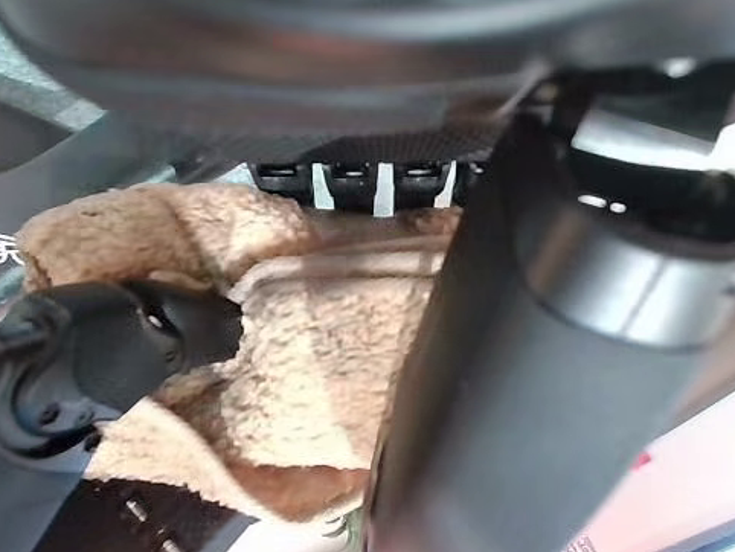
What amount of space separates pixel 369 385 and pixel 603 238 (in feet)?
0.322

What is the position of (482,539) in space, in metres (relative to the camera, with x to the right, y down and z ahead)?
(0.019, 0.043, 0.074)

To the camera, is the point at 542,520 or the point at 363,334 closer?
the point at 542,520

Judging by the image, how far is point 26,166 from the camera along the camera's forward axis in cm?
27.1

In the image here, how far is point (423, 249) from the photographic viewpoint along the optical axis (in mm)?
131

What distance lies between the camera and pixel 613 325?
47 millimetres

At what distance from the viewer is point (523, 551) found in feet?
0.241

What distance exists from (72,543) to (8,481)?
6.5cm

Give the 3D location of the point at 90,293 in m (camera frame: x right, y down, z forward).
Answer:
(-0.063, 0.004, 0.109)

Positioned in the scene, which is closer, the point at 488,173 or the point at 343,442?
the point at 488,173

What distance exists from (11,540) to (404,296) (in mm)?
99

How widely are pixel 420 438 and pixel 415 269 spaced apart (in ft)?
0.212

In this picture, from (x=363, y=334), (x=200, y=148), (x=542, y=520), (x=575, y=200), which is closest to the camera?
(x=575, y=200)

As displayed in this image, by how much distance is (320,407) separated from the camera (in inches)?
5.37

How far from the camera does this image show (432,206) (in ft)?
0.456

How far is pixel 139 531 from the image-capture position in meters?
0.152

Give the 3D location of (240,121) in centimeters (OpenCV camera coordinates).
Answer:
(-1.7, -2.1, 6.3)

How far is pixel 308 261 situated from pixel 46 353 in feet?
0.207

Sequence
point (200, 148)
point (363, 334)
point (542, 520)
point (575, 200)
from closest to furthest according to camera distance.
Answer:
point (575, 200) < point (542, 520) < point (363, 334) < point (200, 148)

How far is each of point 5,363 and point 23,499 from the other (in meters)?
0.028

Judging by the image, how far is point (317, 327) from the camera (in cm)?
13.2

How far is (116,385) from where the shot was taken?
11.0 centimetres

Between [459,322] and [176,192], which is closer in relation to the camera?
[459,322]
